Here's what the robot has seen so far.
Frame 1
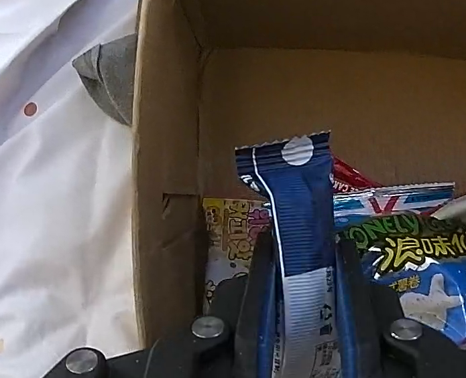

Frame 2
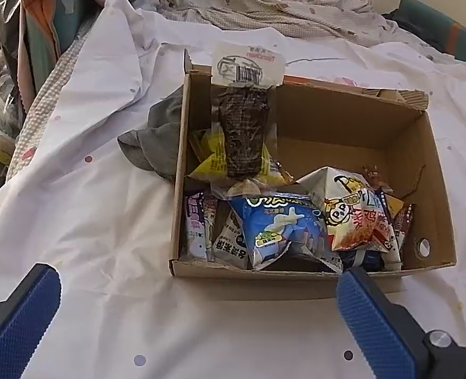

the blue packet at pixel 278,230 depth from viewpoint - 284 mm
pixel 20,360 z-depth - 68 mm
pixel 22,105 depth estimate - 553 mm
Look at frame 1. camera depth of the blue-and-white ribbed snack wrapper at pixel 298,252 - 107 mm
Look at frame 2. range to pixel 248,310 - 299 mm
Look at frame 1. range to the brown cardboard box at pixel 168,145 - 151 mm
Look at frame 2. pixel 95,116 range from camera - 446 mm
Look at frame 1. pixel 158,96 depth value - 135 mm
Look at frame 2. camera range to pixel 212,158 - 319 mm
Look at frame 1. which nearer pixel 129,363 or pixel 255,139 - pixel 129,363
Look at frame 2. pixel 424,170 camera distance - 334 mm
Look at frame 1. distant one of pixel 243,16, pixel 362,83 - pixel 362,83
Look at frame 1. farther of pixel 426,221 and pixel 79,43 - pixel 79,43
